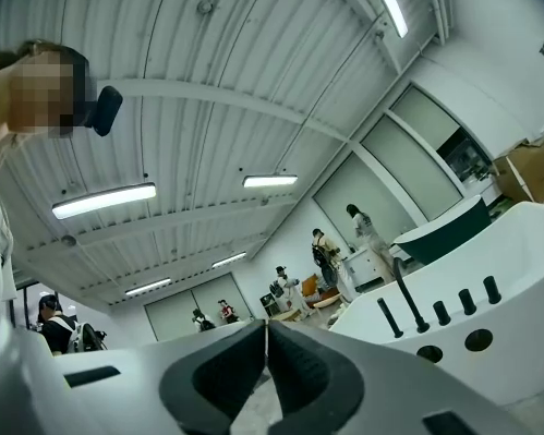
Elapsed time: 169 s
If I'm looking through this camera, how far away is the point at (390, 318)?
1.7ft
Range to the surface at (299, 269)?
16.4ft
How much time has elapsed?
The elapsed time is 169 seconds.
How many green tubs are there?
There is one green tub.
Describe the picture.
A tilted wide-angle view shows a black gripper near a white tub in a large room with a ribbed white ceiling, long lights, and several people standing or working in the background.
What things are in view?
In view are a black gripper, white and green tubs, black tub fittings, several people, ceiling lights, windows and a cardboard box.
